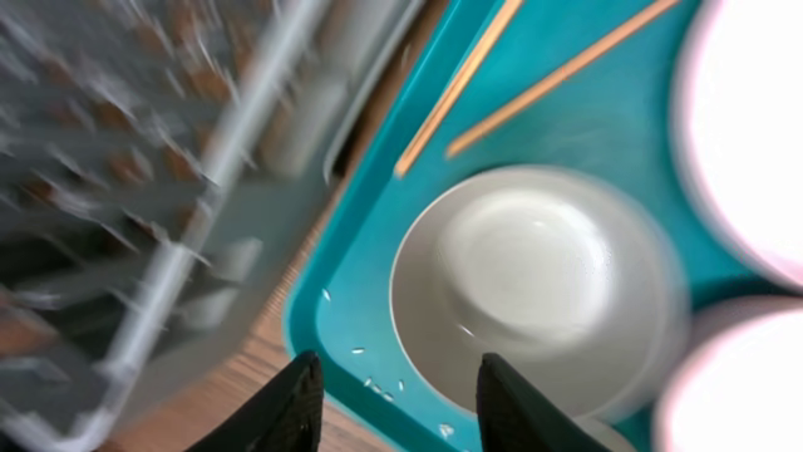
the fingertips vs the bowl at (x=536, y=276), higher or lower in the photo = Lower
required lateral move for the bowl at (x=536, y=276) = Right
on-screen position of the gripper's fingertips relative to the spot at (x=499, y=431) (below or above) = Above
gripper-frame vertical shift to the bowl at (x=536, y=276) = Down by 4.3 cm
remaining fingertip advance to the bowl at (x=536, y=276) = 11.2 cm
